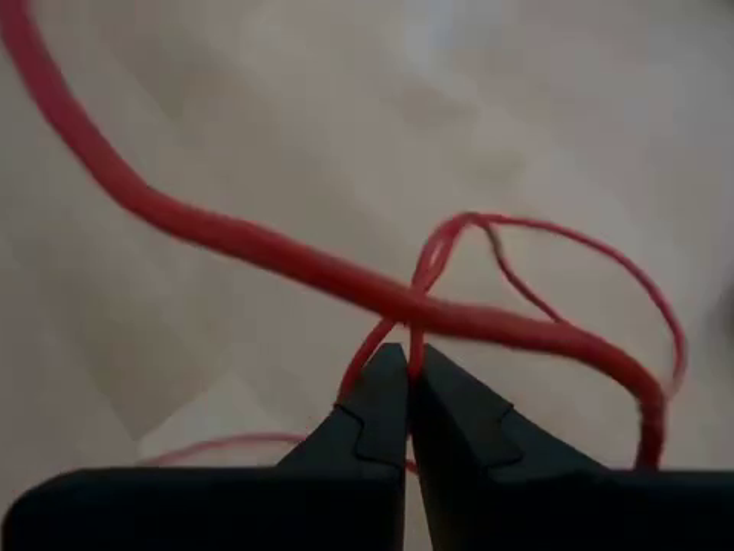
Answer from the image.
How far away does the point at <679, 149> sit from the point where this was shot? Tell me briefly.
The point at <679, 149> sits about 239 mm away.
The point at <679, 149> and the point at <471, 117>: distance? Tell me briefly.
Looks like 101 mm.
What's the straight distance from the point at <132, 106> over to the point at <286, 149>? Tell me briefly.
Close to 79 mm.
Compute the depth difference, the point at <471, 117> minus the point at <104, 401>. Tell me briefly.
Around 61 mm, I think.
How much distance separates the camera from the point at <132, 106>? Tell me briefly.
Roughly 235 mm.
Estimate the distance between the camera and the point at <286, 149>. Tell me briefly.
Estimated at 229 mm.
Need depth of the point at <436, 133> from the camera. Tell me briefly.
Roughly 236 mm from the viewpoint.
Give me the direct distance from the point at <104, 401> to the point at <282, 155>. Tell me briefly.
approx 126 mm
